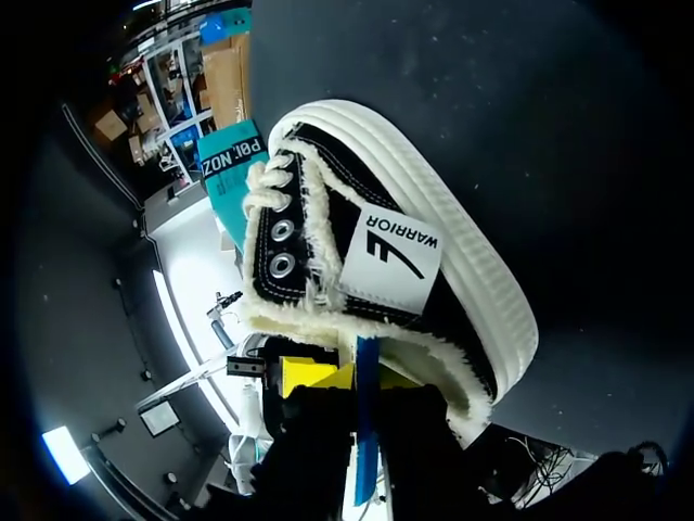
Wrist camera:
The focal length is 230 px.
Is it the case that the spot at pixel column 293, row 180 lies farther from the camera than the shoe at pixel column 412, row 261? yes
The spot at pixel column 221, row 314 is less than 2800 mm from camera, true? yes
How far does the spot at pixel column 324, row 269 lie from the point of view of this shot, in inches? 3.7 in
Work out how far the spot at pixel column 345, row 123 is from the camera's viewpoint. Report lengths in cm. 10.9 cm
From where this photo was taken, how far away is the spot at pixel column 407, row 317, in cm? 8.7 cm
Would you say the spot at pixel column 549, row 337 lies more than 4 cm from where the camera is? yes
